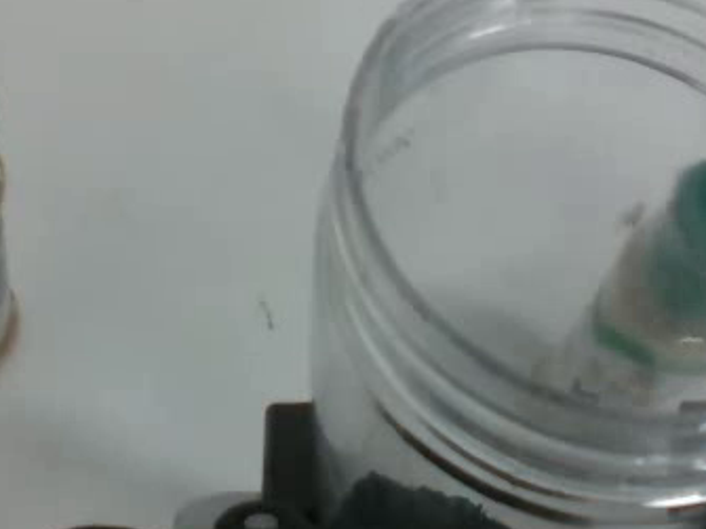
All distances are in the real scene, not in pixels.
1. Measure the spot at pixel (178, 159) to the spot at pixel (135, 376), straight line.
Roughly 7.4 cm.
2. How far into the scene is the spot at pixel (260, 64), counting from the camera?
That's 40.8 cm.
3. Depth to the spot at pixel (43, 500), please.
The camera is 32.4 cm from the spot at pixel (43, 500).
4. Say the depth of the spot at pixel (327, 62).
Somewhere near 41.3 cm.
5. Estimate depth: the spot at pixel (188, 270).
Around 36.6 cm.
